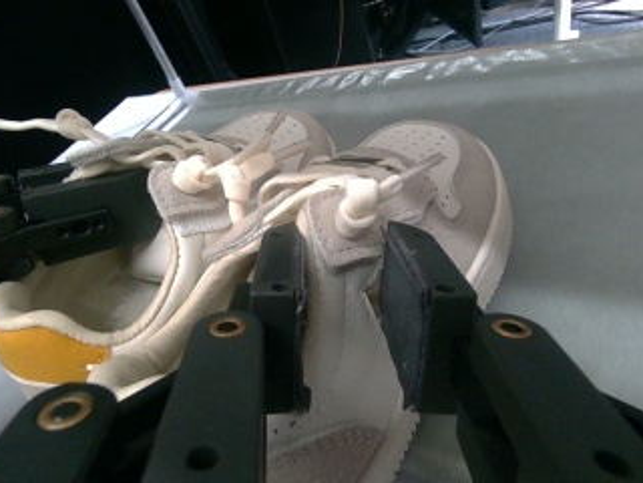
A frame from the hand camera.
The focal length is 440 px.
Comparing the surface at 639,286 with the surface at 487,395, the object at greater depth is the surface at 639,286.
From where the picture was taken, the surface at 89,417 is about 5.4 centimeters away.
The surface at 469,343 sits 7.3 centimeters from the camera.
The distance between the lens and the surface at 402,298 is 8.5 centimeters.
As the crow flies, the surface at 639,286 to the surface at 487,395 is 11.9 centimeters.
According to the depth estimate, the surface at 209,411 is 5.3 centimeters from the camera.
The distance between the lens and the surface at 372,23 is 157.8 centimeters.
